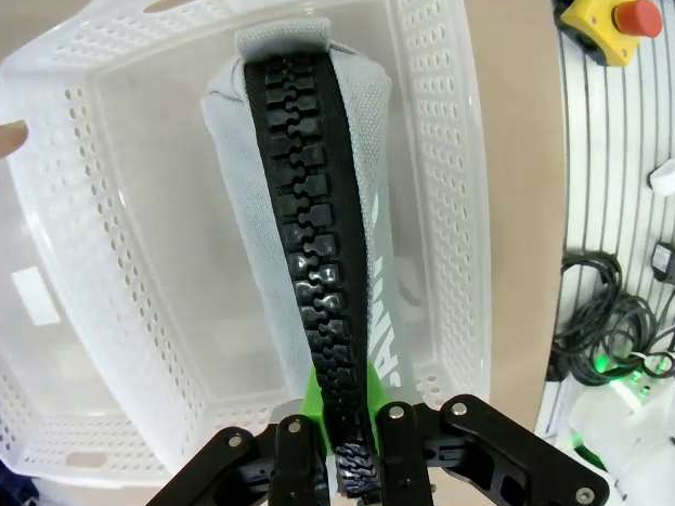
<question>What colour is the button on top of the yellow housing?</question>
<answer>The button is red.</answer>
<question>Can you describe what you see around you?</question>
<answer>I'm looking down at a zipped pouch lying in a white plastic basket with perforated sides, with my gripper at the bottom of the view. Another pale plastic container is to the left, and the basket rests on a tan surface. On the right there are bundled cables, a glowing green light and a yellow device with a button on a striped surface.</answer>
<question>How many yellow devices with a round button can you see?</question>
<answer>There is one yellow device with a round button.</answer>
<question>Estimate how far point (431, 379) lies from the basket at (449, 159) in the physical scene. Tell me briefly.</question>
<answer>Close to 0.167 meters.</answer>
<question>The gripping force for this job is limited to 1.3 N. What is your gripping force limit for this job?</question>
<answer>1.3 N.</answer>
